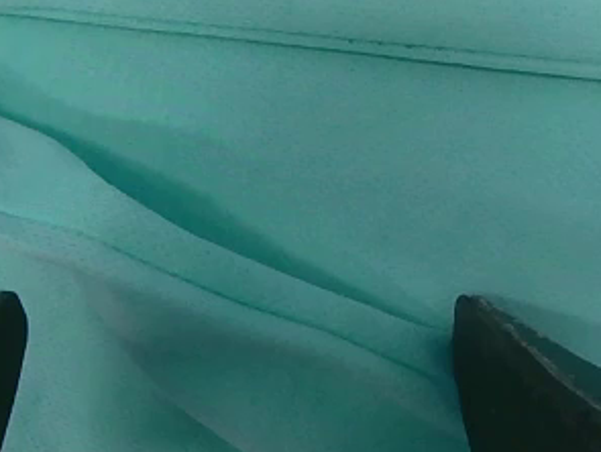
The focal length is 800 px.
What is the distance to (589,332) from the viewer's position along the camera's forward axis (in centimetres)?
14.9

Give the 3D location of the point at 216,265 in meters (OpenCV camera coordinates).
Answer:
(-0.016, 0.008, 0.155)

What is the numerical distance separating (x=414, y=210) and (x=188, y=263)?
0.045 meters

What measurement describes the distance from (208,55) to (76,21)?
1.15 inches

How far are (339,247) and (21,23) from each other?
0.083 meters

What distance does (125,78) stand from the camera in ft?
0.533

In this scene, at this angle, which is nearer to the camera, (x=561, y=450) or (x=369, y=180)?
(x=561, y=450)

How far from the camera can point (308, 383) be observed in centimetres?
15.6

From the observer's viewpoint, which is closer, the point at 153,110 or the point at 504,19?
the point at 504,19

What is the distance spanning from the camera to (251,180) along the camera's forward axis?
0.160 metres

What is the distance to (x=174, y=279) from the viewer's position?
0.153 meters

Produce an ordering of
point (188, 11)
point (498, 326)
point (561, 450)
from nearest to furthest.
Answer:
point (561, 450) < point (498, 326) < point (188, 11)

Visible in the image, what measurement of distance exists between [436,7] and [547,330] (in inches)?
2.49

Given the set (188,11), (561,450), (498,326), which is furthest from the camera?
(188,11)

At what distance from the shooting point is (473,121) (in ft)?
0.481

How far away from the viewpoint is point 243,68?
0.511ft

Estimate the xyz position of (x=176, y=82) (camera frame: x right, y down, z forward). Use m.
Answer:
(-0.025, -0.029, 0.160)

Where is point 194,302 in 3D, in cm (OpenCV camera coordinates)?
(-2.0, 1.4, 15.3)

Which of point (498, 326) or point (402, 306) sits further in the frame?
point (402, 306)

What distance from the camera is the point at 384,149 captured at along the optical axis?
0.497 feet

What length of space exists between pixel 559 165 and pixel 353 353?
0.170ft

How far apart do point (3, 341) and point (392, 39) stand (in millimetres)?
88

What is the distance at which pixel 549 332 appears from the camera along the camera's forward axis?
5.93 inches
